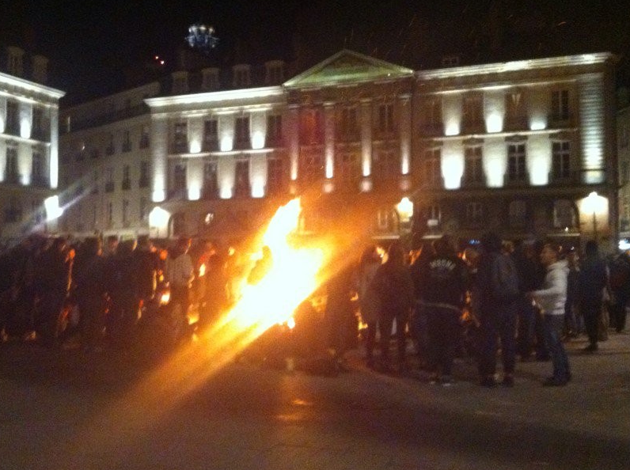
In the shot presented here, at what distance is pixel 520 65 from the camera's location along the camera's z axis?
54.5m

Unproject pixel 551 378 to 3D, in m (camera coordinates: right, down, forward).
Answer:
(3.14, 1.91, 11.36)

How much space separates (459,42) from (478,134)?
7.04m

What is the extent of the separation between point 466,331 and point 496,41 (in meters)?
45.4

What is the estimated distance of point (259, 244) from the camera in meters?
16.8

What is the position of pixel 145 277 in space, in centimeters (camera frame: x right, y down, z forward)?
(-293, 73, 1441)

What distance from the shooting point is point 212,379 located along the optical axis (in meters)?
11.6

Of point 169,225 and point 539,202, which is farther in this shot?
point 169,225

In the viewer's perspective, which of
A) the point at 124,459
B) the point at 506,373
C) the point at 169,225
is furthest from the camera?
the point at 169,225

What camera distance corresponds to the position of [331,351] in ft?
43.6

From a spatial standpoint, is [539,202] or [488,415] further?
[539,202]

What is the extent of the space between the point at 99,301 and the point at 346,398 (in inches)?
245

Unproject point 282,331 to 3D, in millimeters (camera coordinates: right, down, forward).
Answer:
(-506, 1524, 13253)

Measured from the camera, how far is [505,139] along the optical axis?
55171 millimetres

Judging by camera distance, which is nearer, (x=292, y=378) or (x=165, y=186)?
(x=292, y=378)

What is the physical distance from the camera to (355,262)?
48.4ft

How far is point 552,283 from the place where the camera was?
1126 cm

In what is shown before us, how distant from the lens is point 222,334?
1484 cm

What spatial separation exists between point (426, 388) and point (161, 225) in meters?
55.3

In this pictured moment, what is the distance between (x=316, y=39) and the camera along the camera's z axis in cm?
6425

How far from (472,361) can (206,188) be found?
169 feet

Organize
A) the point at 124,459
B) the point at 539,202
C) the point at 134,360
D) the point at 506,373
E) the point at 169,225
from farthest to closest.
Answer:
1. the point at 169,225
2. the point at 539,202
3. the point at 134,360
4. the point at 506,373
5. the point at 124,459

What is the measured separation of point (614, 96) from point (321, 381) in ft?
158
